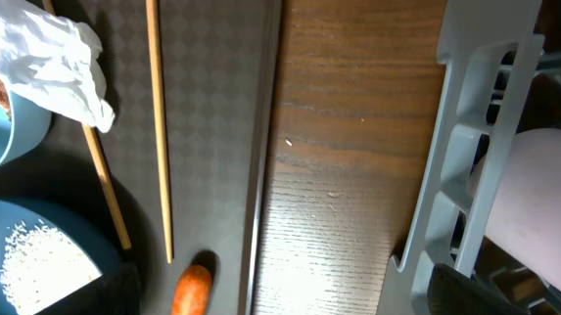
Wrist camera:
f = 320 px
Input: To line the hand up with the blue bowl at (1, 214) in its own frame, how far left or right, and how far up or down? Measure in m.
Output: 0.267 meters to the left, 0.084 meters down.
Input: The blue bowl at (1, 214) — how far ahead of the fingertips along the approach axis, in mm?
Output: Approximately 176 millimeters.
